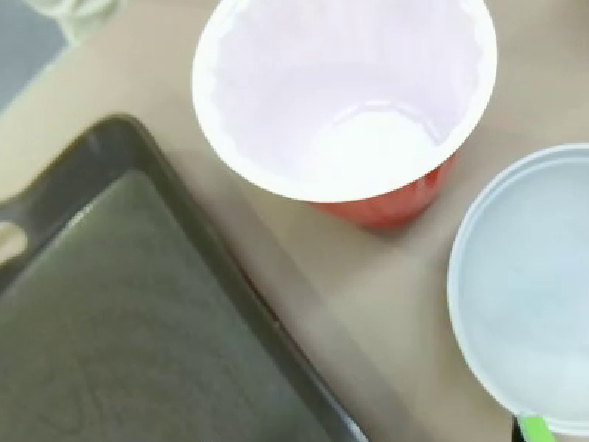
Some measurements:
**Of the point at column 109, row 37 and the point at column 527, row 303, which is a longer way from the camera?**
The point at column 109, row 37

